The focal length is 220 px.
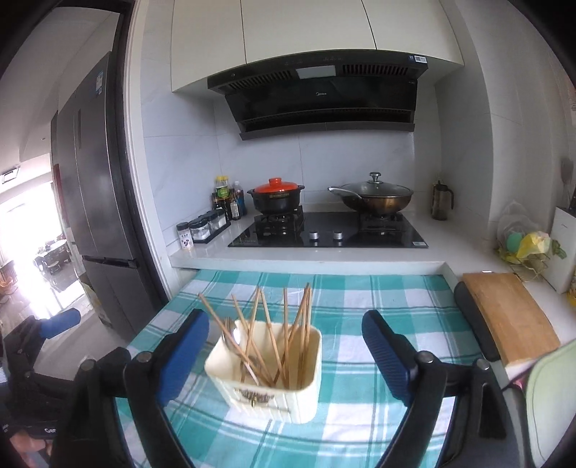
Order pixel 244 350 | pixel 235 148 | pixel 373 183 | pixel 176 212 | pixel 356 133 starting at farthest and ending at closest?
1. pixel 235 148
2. pixel 356 133
3. pixel 176 212
4. pixel 373 183
5. pixel 244 350

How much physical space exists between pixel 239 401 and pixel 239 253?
0.570 m

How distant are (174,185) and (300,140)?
67.5 centimetres

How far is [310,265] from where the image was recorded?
691 mm

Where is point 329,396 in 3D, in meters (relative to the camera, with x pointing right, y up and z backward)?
(0.082, -0.265, -0.329)

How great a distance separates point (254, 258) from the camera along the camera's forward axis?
29.45 inches

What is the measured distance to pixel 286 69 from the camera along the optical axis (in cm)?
63.6

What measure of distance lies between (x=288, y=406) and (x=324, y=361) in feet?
0.558

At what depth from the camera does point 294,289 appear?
2.123 feet

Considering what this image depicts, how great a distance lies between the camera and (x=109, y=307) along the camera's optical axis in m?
1.202

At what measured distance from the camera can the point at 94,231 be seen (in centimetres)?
88.7

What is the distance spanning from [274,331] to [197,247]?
65.9 cm

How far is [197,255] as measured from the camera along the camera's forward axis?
0.825 m

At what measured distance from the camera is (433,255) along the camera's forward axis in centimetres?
60.9

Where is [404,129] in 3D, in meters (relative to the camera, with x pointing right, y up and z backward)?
(0.581, 0.579, -0.841)

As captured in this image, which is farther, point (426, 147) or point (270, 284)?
point (426, 147)

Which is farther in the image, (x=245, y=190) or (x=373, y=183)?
(x=245, y=190)
